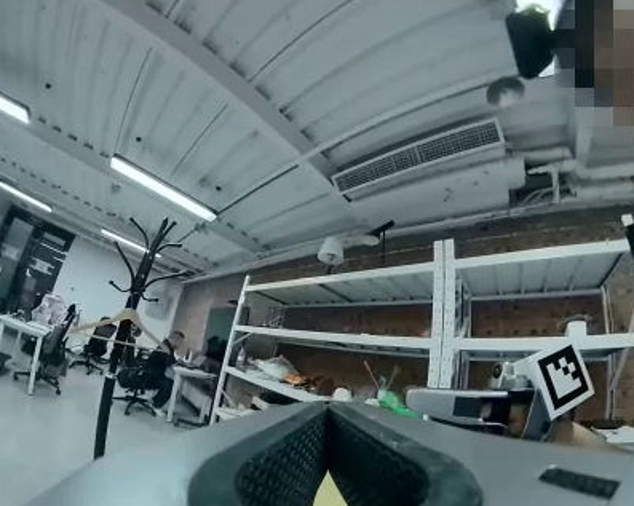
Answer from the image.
What's the camera's distance to the rack seen at [106, 390]? Report lengths in m. Round it. Tell me briefly. Answer: Somewhere near 0.7 meters.
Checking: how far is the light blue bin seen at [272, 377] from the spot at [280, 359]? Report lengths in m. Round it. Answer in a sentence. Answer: I don't see any light blue bin in this image.
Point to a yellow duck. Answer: I can't answer that: there isn't a yellow duck in the photo.
